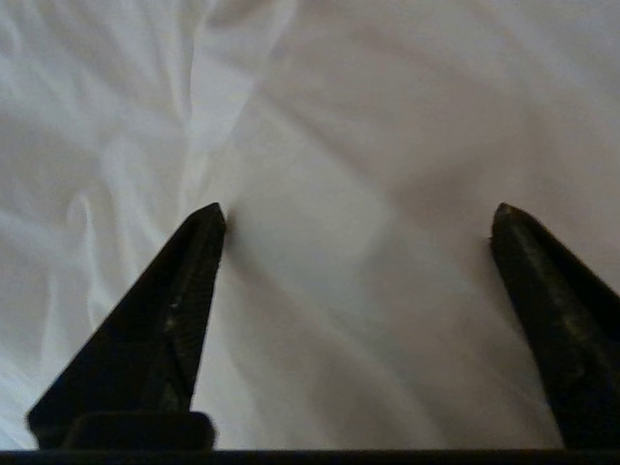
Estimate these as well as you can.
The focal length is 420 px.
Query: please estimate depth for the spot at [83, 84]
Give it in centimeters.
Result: 28.5 centimeters
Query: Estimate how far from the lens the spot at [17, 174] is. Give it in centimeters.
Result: 26.6 centimeters
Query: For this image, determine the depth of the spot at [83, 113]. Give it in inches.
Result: 11.2 inches
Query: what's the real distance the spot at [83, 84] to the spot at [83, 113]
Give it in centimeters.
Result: 2.0 centimeters
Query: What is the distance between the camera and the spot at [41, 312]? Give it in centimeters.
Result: 25.6 centimeters
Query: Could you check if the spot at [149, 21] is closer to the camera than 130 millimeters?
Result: No
